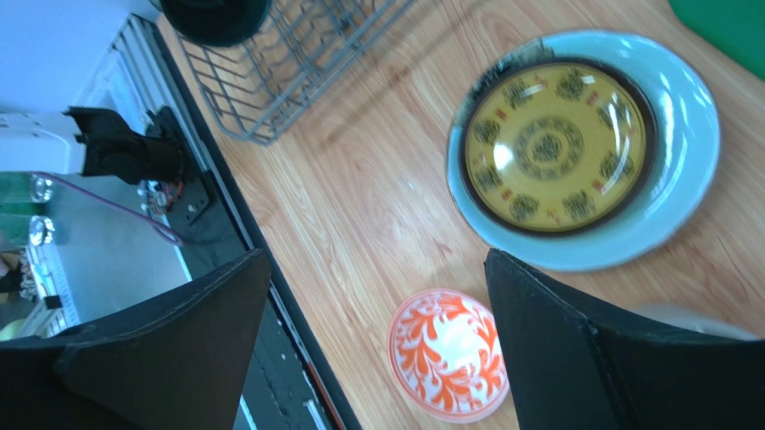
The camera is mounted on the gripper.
Someone sees this photo reflected in a mirror. Which half, left or right, should they look at to find the part of the plates at (x=556, y=148)?
=> left
Suppose a robot must pull the plates at (x=556, y=148), not push it, so it lines up with the image centre. Which side of the plates at (x=556, y=148) should the gripper hold, left or right?
=> left
